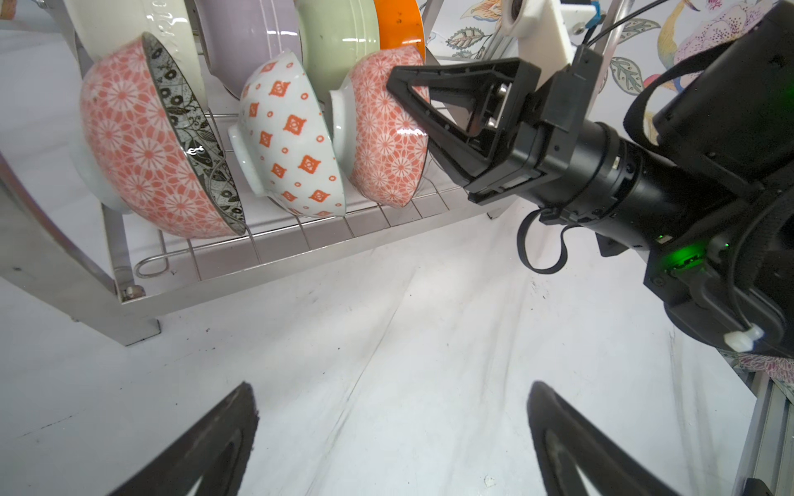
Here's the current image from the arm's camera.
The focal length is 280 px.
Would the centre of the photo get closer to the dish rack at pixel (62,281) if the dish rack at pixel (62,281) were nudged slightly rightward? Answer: yes
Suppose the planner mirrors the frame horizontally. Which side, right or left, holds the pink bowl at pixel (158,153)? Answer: right
